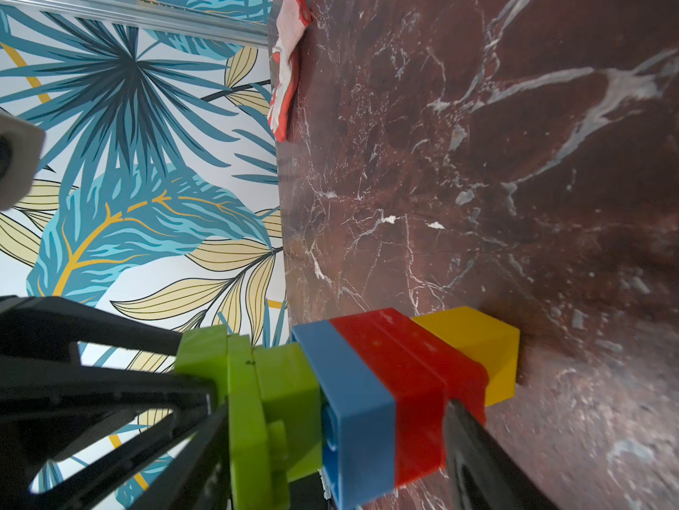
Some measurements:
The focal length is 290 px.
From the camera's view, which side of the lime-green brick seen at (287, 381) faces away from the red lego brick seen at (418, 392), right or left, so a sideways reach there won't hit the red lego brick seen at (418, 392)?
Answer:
Left.
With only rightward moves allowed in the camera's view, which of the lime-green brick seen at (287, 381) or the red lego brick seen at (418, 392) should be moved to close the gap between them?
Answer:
The lime-green brick.
